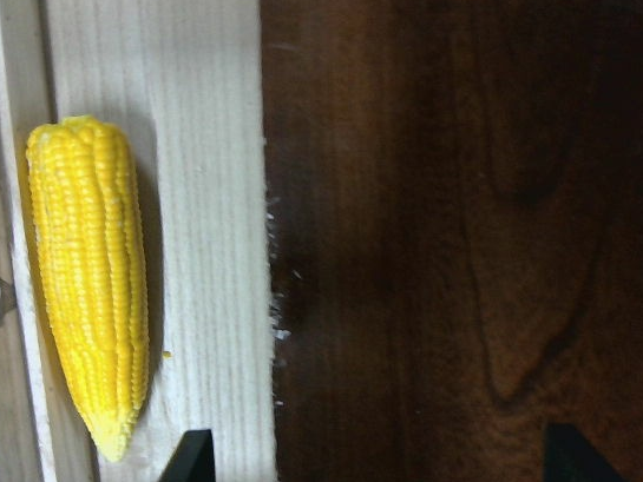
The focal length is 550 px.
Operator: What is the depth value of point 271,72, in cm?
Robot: 21.3 centimeters.
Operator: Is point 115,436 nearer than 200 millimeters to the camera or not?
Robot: Nope.
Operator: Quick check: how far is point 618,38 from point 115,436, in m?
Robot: 0.304 meters.
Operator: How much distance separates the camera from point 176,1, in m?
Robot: 0.292 meters.
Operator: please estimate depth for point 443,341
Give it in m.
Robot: 0.229 meters.
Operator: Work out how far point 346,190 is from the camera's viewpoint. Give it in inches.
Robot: 8.7 inches.
